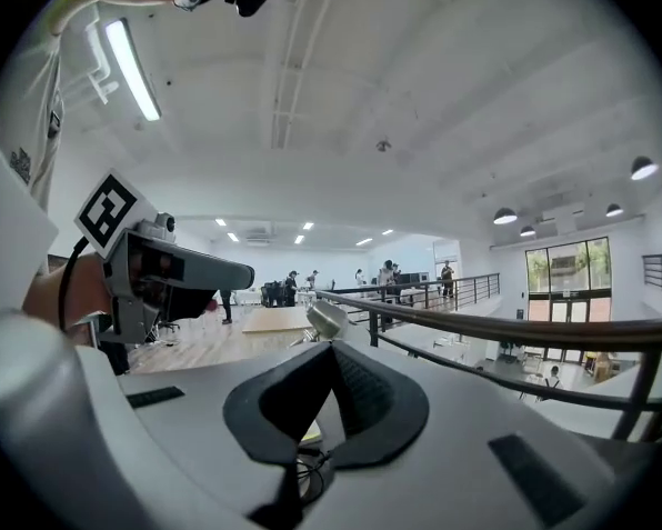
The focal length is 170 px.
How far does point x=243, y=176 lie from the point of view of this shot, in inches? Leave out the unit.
91.6
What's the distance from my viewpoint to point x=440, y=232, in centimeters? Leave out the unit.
368.0
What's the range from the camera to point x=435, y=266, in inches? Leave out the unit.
187.5
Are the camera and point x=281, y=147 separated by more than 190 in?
No
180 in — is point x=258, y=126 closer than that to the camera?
Yes
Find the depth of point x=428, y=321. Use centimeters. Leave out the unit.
73.3
